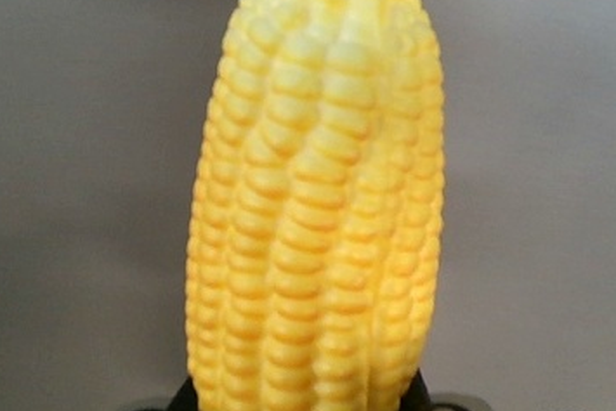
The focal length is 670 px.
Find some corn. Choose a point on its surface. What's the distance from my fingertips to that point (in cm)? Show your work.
Where the fingertips would meet: at (312, 360), depth: about 16.4 cm
Corn: at (314, 217), depth: about 10.3 cm
Ahead = object depth - fingertip depth = 10.3 - 16.4 = -6.1 cm
Right of the fingertips: about 0.4 cm
Down from the fingertips: about -4.4 cm
Distance = sqrt(ahead^2 + right^2 + down^2) = sqrt((-6.1)^2 + 0.4^2 + (-4.4)^2) = 7.5 cm
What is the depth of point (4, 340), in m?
0.249
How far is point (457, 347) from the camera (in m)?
0.238
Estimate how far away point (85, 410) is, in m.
0.255
